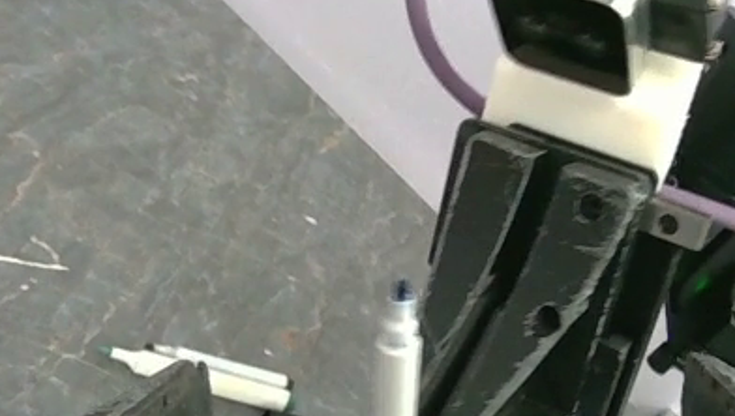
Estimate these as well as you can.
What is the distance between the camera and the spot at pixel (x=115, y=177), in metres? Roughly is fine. 0.53
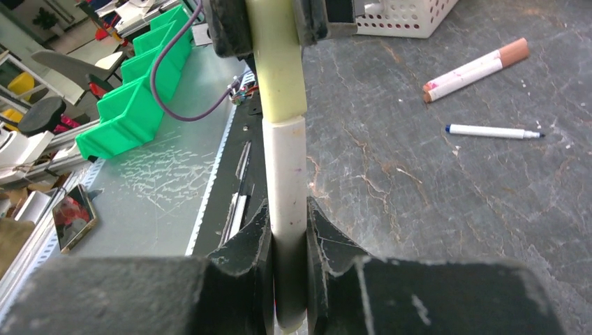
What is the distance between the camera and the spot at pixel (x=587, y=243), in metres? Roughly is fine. 0.23
